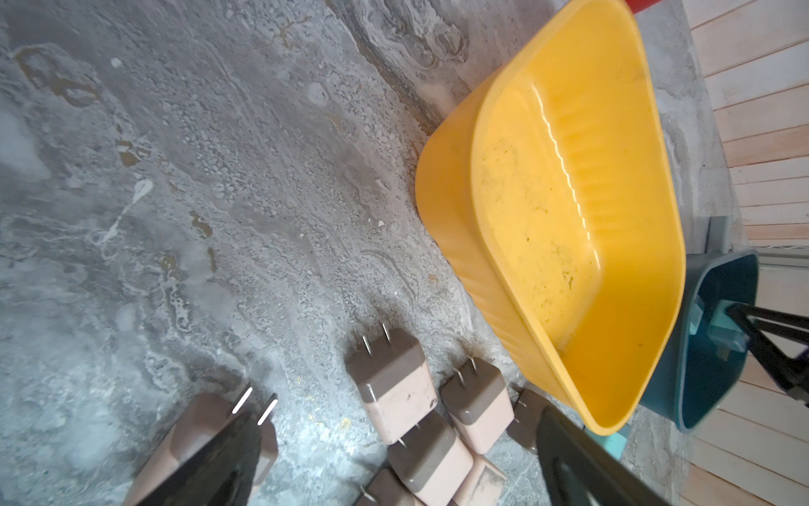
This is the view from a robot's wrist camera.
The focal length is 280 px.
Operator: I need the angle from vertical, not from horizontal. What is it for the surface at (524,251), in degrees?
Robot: approx. 89 degrees
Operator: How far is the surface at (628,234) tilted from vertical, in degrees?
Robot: approx. 6 degrees
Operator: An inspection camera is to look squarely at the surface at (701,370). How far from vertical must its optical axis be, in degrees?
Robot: approx. 80 degrees
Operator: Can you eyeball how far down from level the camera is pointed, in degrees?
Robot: approx. 59 degrees
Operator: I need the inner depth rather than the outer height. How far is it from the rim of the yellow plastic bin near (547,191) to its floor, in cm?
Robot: approx. 6 cm
